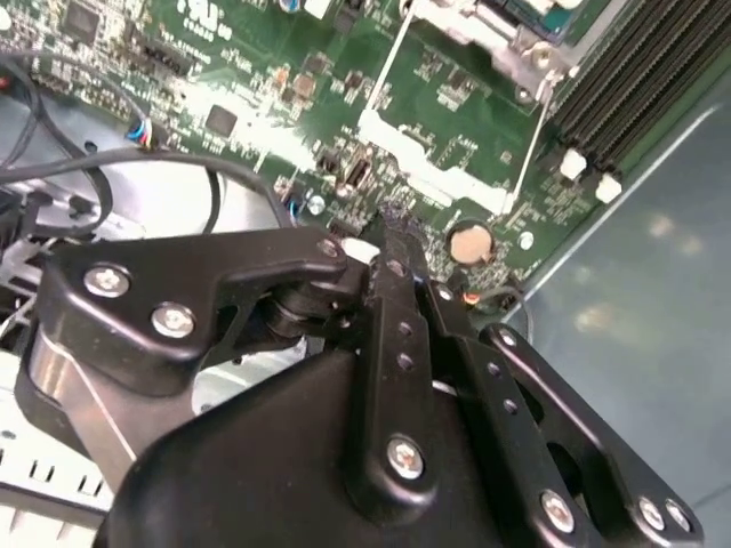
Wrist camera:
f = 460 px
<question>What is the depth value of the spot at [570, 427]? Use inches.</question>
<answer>~4.0 inches</answer>
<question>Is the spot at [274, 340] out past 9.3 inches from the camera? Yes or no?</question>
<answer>no</answer>
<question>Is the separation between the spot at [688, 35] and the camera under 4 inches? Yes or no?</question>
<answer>no</answer>
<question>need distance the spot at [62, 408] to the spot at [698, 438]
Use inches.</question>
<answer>~14.3 inches</answer>
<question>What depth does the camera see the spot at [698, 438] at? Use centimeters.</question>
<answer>~29.6 centimeters</answer>
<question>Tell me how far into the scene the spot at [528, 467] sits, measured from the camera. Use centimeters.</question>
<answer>~7.3 centimeters</answer>
